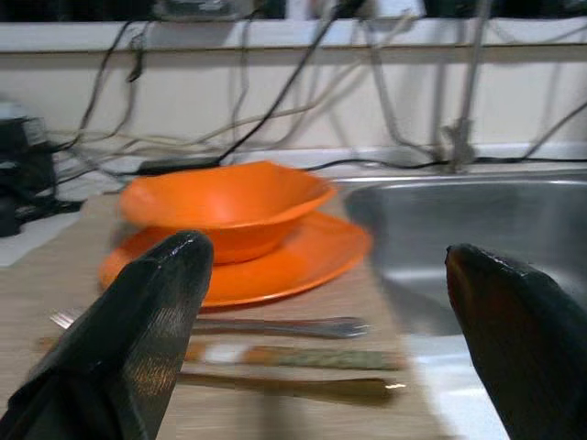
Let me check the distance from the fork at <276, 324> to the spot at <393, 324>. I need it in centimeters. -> 7.7
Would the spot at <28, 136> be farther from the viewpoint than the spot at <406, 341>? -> Yes.
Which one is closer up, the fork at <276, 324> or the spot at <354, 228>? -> fork at <276, 324>
